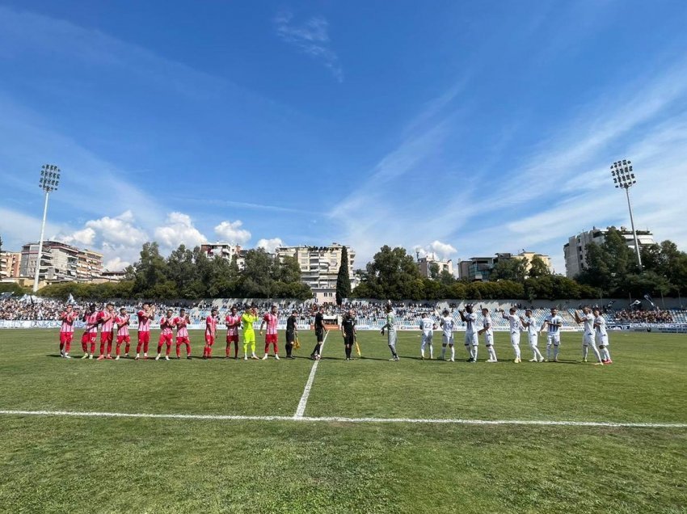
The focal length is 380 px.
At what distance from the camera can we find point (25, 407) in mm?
7523

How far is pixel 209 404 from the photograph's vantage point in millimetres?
7867

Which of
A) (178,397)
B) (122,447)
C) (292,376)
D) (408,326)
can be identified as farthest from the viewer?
(408,326)

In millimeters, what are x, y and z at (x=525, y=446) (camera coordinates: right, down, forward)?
(2632, 2737, 5504)

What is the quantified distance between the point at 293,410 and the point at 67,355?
1357cm

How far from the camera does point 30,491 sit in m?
4.07

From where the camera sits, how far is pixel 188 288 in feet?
231

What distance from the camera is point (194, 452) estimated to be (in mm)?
5199

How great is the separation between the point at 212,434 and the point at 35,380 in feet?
25.9

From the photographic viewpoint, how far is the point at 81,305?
61719 mm

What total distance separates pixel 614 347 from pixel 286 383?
20.7m

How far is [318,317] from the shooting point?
15875 millimetres

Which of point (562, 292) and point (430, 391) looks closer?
point (430, 391)

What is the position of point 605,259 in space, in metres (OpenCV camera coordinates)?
(47.23, 0.36, 68.62)

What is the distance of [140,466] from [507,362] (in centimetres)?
1395

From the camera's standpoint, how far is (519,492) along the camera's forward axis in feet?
13.5

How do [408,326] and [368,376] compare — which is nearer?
[368,376]

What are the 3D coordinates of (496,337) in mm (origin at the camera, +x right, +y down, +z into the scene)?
(12935, 6792, 32188)

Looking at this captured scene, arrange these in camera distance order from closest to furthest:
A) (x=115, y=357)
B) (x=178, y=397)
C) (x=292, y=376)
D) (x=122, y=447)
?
(x=122, y=447), (x=178, y=397), (x=292, y=376), (x=115, y=357)

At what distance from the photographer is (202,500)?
3885 mm

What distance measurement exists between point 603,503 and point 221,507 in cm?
388

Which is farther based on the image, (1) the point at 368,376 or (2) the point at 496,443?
(1) the point at 368,376

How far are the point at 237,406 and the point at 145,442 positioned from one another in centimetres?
223
